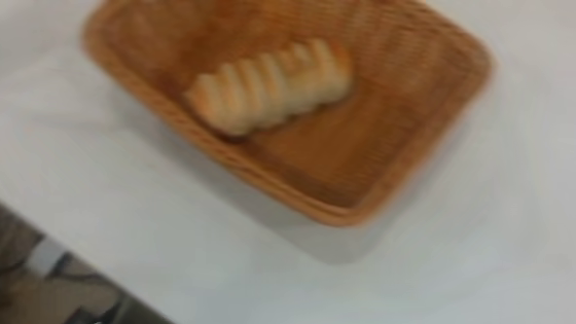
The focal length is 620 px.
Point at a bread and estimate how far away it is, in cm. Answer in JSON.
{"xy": [254, 93], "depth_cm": 52.3}
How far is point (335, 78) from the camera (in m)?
0.536
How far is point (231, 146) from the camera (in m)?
0.560
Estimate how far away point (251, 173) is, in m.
0.472
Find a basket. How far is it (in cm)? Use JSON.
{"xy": [333, 162], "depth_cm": 55.2}
